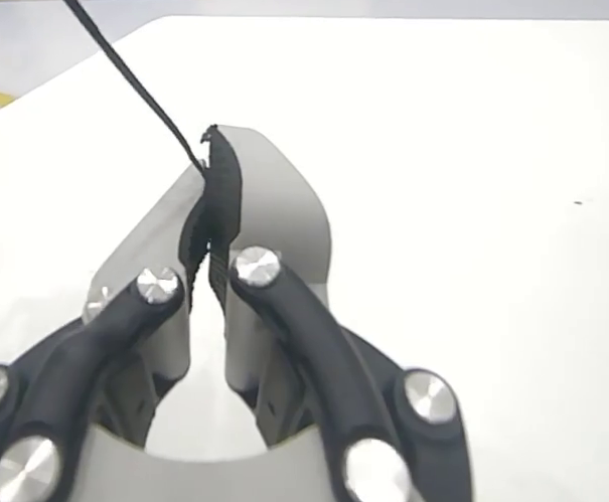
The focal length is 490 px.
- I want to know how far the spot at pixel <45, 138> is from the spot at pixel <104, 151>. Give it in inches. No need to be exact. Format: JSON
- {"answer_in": 4}
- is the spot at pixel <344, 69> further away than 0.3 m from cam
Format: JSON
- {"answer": true}
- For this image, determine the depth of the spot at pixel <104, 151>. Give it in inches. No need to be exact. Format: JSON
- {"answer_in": 15}
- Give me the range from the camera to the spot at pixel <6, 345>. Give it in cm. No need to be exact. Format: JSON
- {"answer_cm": 25}
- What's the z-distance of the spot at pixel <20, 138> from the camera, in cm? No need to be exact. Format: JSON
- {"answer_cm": 41}
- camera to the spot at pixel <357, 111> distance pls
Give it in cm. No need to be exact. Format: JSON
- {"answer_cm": 35}
